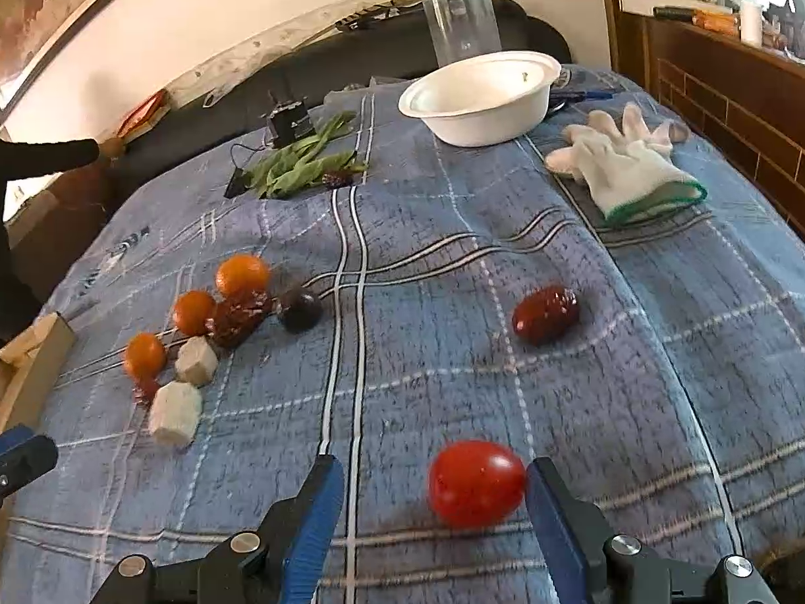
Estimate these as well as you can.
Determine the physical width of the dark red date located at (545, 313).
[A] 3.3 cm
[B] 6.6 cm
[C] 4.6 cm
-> [A]
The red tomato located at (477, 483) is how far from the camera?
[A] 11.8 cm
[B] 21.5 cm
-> [A]
